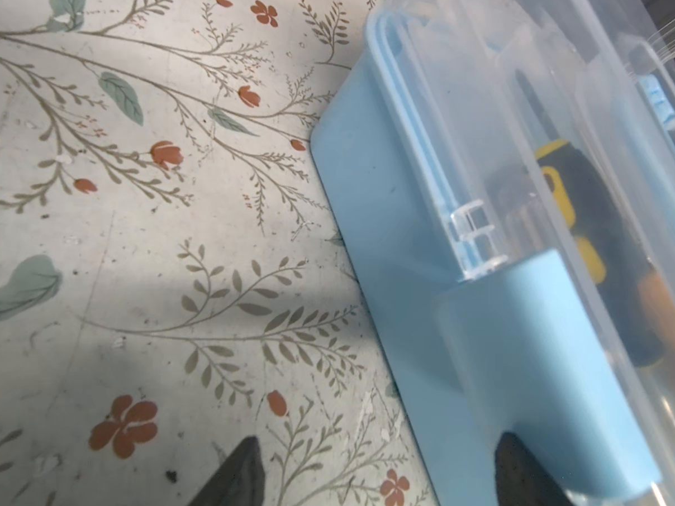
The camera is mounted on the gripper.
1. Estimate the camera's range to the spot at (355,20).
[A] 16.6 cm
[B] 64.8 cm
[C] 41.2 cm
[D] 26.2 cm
[D]
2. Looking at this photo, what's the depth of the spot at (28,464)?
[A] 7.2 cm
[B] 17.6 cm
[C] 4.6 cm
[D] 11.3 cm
[D]
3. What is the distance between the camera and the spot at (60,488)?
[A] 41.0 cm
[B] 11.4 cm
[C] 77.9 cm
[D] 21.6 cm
[B]
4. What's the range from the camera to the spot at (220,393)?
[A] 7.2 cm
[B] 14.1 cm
[B]
